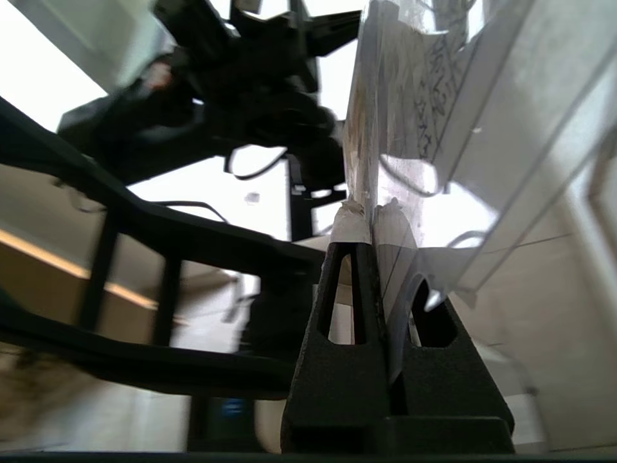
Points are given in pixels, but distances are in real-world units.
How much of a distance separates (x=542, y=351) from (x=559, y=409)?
16.0cm

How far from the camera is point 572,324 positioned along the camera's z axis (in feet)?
3.834

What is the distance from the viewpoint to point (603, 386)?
1071 millimetres

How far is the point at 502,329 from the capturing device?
1.246 metres

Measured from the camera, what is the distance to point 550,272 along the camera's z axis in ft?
4.125

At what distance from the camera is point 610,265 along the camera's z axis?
1.035 metres

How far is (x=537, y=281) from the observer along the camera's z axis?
126.4cm

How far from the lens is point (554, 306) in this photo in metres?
1.212

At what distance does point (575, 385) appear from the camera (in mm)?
1099

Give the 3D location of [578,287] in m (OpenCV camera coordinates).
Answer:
(0.821, 0.171, 1.203)

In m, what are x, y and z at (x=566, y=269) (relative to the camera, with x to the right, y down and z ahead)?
(0.808, 0.118, 1.241)

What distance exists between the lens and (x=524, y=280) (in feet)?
4.209

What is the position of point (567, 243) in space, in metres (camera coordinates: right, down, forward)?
(0.830, 0.038, 1.271)
